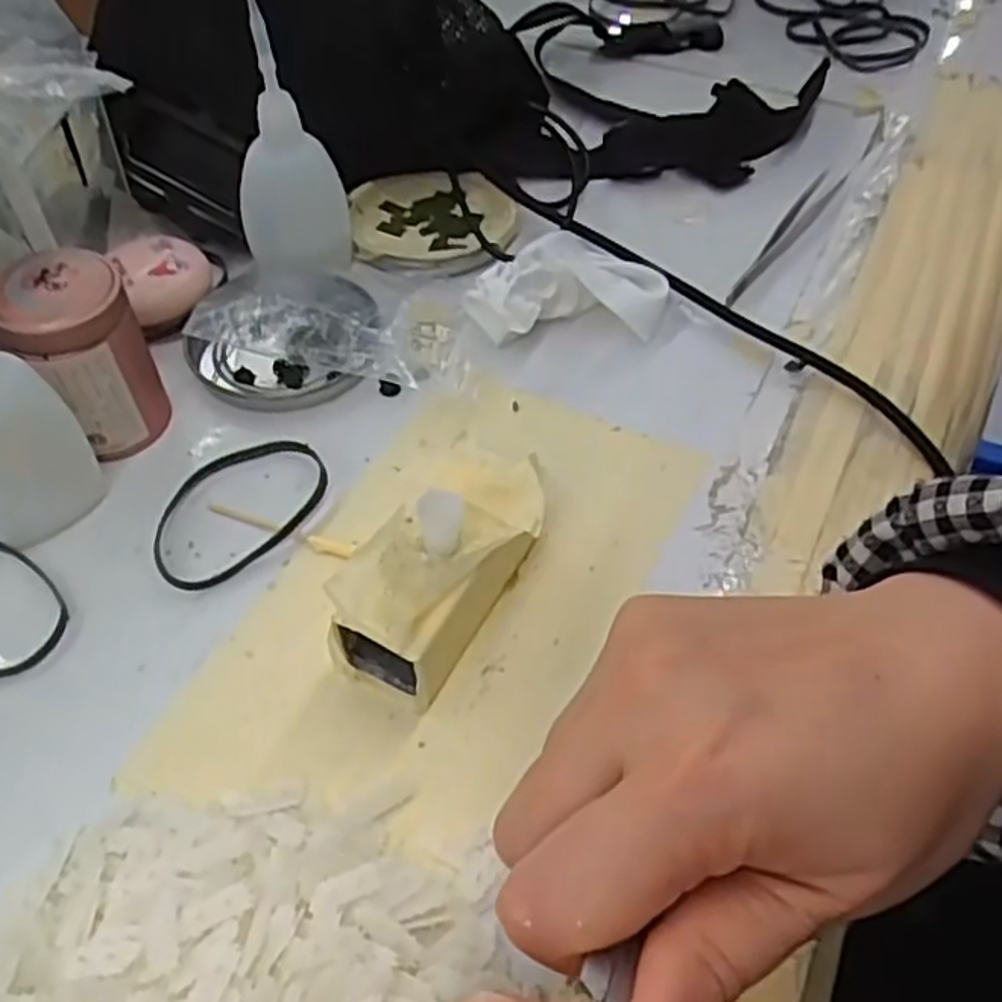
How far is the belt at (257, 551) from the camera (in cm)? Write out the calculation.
Endpoints: (154, 564), (316, 452)
True size: about 7.1 cm
Size in the image = sqrt((316 - 154)^2 + (564 - 452)^2) = 197 px
Focal length: about 910 px
Distance = focal length * true size / size in the image = 910 * 7.1 / 197 = 32.8 cm
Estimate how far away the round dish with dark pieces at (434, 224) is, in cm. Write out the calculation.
Endpoints: (352, 233), (518, 215)
True size: about 7.9 cm
Size in the image = sqrt((518 - 352)^2 + (233 - 215)^2) = 167 px
Distance = focal length * true size / size in the image = 910 * 7.9 / 167 = 43.0 cm
